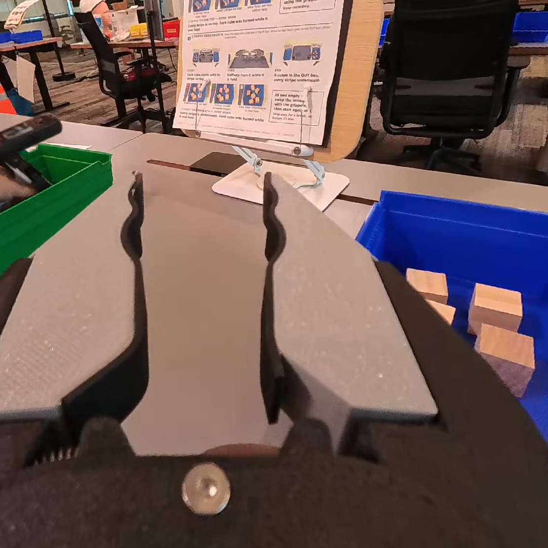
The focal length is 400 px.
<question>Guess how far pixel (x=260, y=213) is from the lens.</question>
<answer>~68.5 cm</answer>
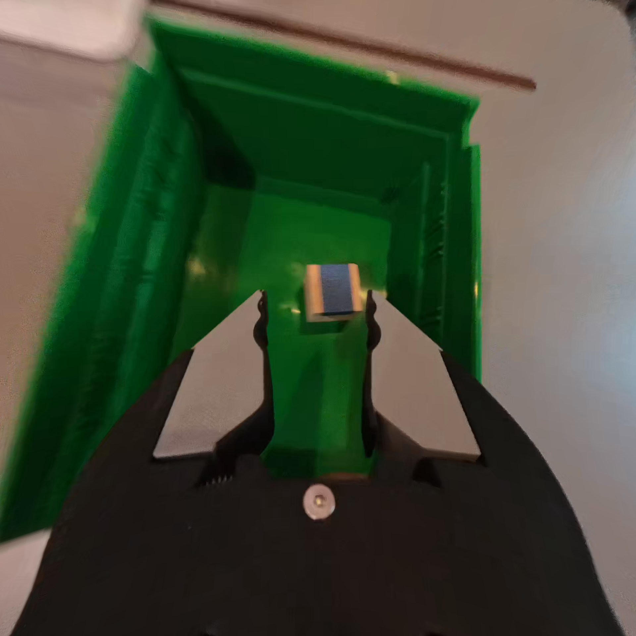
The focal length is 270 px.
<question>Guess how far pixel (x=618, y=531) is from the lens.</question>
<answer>~23.9 cm</answer>
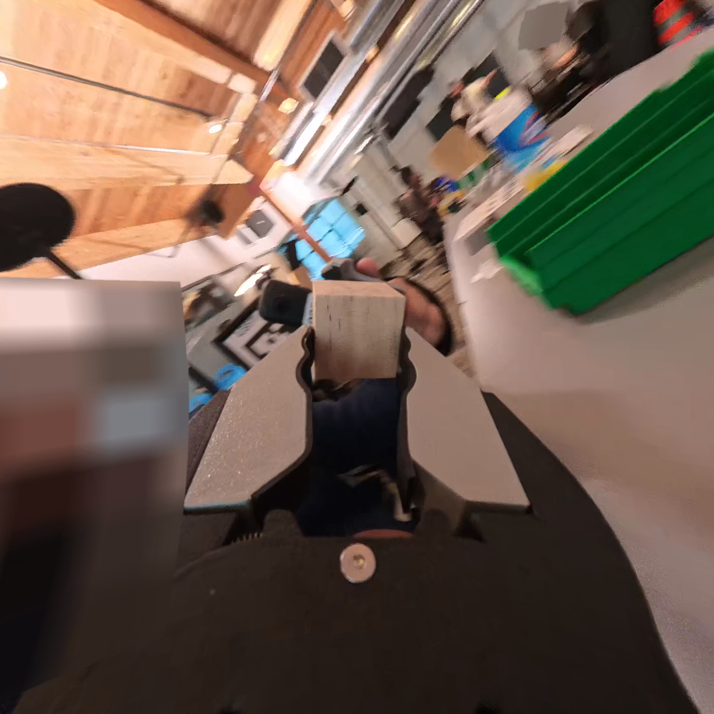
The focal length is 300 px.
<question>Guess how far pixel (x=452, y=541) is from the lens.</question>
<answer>~5.3 cm</answer>
